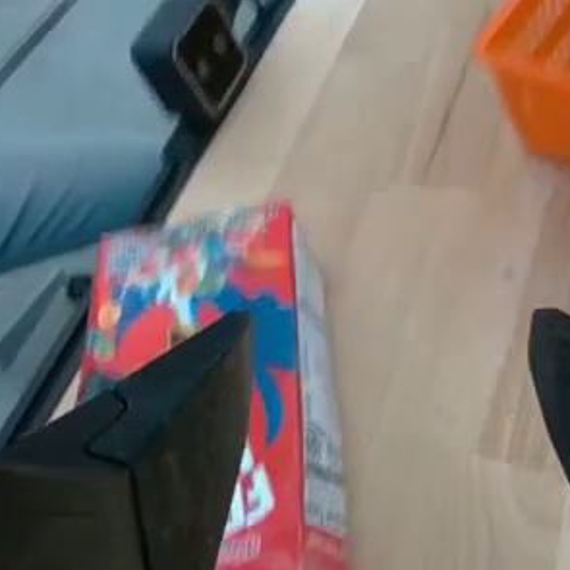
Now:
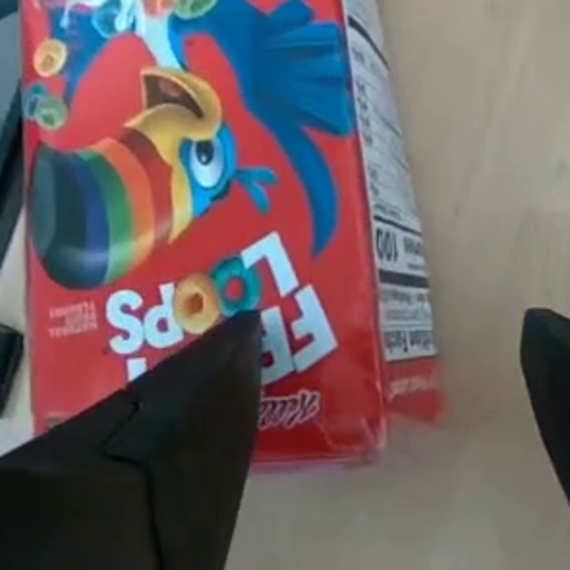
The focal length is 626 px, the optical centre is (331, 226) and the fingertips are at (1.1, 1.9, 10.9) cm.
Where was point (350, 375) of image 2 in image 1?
[281, 529]
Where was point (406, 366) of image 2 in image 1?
[322, 532]
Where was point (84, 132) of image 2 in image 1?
[124, 364]
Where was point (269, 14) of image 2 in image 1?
[252, 300]
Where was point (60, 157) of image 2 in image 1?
[106, 380]
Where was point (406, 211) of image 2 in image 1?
[331, 428]
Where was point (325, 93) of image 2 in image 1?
[282, 346]
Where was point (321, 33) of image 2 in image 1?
[283, 312]
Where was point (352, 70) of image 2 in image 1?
[299, 333]
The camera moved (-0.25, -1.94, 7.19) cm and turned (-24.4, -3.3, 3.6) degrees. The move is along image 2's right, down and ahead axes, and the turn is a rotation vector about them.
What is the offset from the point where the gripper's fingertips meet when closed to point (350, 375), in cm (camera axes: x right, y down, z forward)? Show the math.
Same point in image 1: (281, 529)
Lens distortion: small
Corrected for the turn = (281, 529) rotated by (24.4, 3.3, -3.6) degrees = (330, 243)
Parallax in y = 243 - 375 = -132 px
Pixels from centre = 243 - 226 = 17 px
Depth = (focal length · move down - pixels from centre · move ahead) / parallax = (626 · (-1.94) - 17 · 7.19) / (-132) = (-1214.44 - 122.23) / (-132) = -1336.67 / (-132) = 10.1 cm
Right of the camera = (x - centre x) · depth / focal length = (350 - 331) · 10.1 / 626 = 0.3 cm
Down from the camera = (y - centre y) · depth / focal length = (375 - 226) · 10.1 / 626 = 2.4 cm
From the fingertips = (right, down, depth) - fingertips = (0.3, 2.4, 10.1) - (1.1, 1.9, 10.9) = (-0.8, 0.5, -0.8) cm
If I closed now, would that point be between the fingertips? yes
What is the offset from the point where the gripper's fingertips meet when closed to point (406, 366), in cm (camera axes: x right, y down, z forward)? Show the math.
Same point in image 1: (322, 532)
Lens distortion: small
Corrected for the turn = (322, 532) rotated by (24.4, 3.3, -3.6) degrees = (367, 243)
Parallax in y = 243 - 366 = -123 px
Pixels from centre = 243 - 226 = 17 px
Depth = (focal length · move down - pixels from centre · move ahead) / parallax = (626 · (-1.94) - 17 · 7.19) / (-123) = (-1214.44 - 122.23) / (-123) = -1336.67 / (-123) = 10.9 cm
Right of the camera = (x - centre x) · depth / focal length = (406 - 331) · 10.9 / 626 = 1.3 cm
Down from the camera = (y - centre y) · depth / focal length = (366 - 226) · 10.9 / 626 = 2.4 cm
From the fingertips = (right, down, depth) - fingertips = (1.3, 2.4, 10.9) - (1.1, 1.9, 10.9) = (0.2, 0.5, 0.0) cm
If I closed now, would that point be between the fingertips? yes
